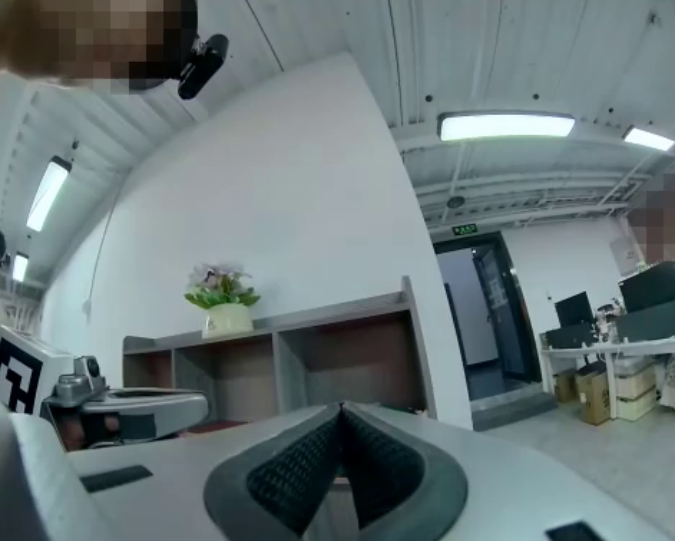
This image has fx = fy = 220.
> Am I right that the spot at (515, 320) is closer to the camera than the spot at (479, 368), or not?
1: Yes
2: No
1
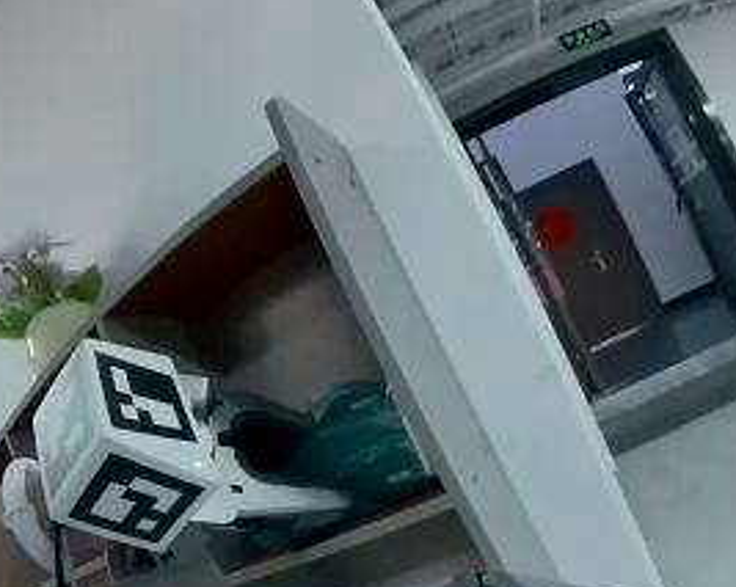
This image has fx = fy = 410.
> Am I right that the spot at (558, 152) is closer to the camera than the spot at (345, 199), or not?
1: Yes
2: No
2
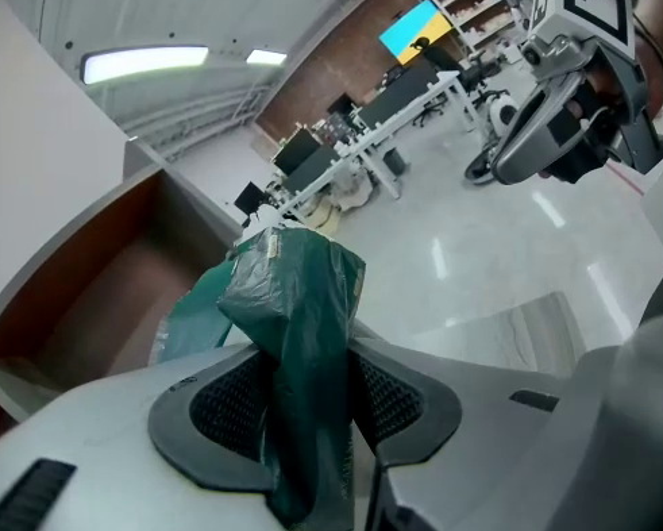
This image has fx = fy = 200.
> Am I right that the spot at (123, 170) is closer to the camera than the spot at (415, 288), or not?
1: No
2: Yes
2
